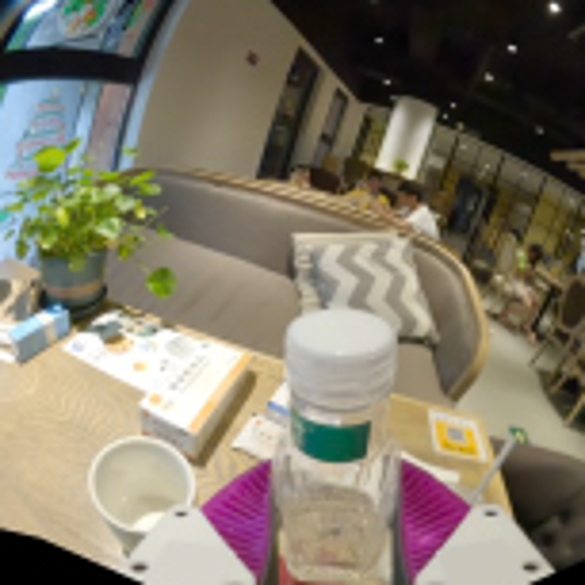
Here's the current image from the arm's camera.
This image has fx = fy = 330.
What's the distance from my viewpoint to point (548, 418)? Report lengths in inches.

It's 68.1in away.

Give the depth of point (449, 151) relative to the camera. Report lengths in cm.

It's about 522.2cm away.

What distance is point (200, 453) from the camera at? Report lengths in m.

Looks like 0.339m.

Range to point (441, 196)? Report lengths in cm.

Around 535.5cm.

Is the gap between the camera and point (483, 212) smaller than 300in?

yes

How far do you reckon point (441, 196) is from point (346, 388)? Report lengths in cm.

roughly 612.1cm

